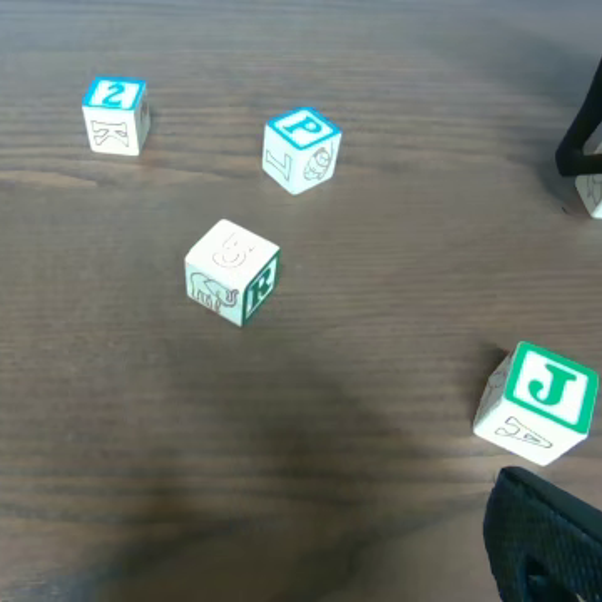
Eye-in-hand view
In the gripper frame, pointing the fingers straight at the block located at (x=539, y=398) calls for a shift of 11.0 centimetres to the right and 4.4 centimetres down.
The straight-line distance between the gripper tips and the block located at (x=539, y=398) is 14.8 centimetres.
